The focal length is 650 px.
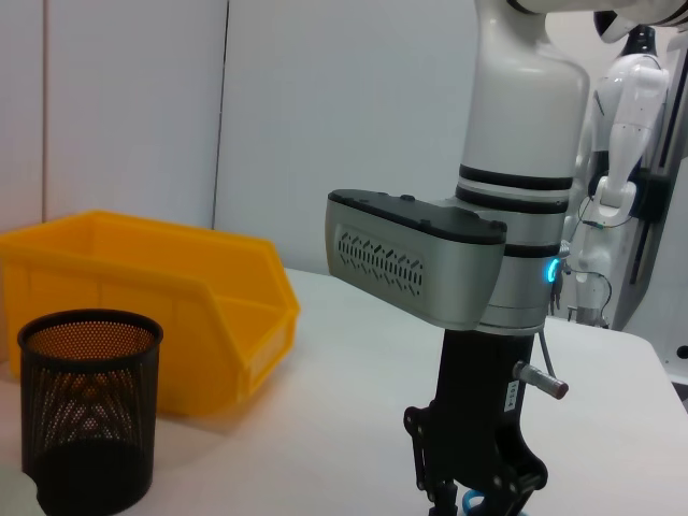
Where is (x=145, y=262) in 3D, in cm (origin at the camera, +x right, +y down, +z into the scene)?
(-18.0, 0.2, 61.8)

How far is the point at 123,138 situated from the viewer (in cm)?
68.6

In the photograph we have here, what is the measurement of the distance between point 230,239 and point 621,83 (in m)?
1.595

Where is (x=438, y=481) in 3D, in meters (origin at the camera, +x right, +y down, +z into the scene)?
(0.057, 0.125, 0.372)

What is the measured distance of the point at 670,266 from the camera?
1965mm

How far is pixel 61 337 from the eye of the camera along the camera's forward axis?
423mm

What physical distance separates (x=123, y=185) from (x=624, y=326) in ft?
5.840

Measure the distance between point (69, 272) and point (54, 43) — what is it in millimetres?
202

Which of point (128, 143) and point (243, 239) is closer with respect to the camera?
point (243, 239)

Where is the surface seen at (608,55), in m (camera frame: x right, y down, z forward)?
(1.025, -0.774, 2.493)

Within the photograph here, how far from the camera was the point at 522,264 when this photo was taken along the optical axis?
317 mm

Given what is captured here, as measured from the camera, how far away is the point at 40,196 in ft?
1.874

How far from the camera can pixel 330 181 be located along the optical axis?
92.5 centimetres

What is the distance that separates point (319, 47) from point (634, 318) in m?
1.562

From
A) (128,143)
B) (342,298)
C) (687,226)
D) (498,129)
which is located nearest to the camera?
(498,129)

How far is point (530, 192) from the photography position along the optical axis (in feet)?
1.023

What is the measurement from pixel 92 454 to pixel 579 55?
8.561ft

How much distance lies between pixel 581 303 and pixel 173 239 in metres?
1.558

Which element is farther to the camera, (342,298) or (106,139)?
(342,298)

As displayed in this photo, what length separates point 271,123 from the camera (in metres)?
0.923

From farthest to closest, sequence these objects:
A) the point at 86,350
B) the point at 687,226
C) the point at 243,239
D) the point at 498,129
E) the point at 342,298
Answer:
the point at 687,226 > the point at 342,298 > the point at 243,239 > the point at 86,350 > the point at 498,129

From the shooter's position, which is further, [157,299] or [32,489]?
[157,299]

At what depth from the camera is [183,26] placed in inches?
30.37
